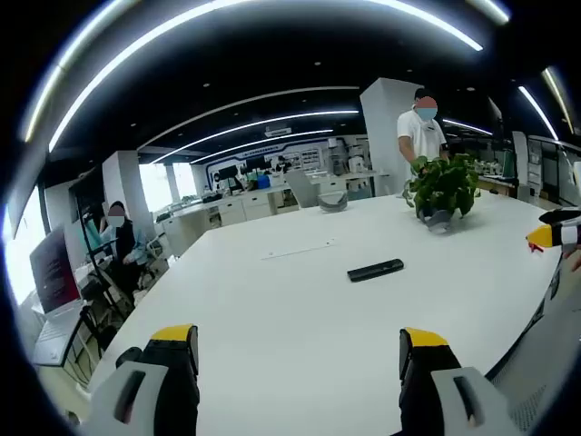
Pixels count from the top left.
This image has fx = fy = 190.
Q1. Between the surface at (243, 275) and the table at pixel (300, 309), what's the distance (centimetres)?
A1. 25.0 centimetres

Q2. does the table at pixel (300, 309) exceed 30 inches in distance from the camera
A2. no

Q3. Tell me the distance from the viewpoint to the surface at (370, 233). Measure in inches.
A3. 27.2 inches

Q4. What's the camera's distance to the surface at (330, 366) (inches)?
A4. 9.5 inches

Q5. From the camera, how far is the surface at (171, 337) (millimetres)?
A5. 72 millimetres

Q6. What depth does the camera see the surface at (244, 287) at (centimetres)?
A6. 50.1 centimetres

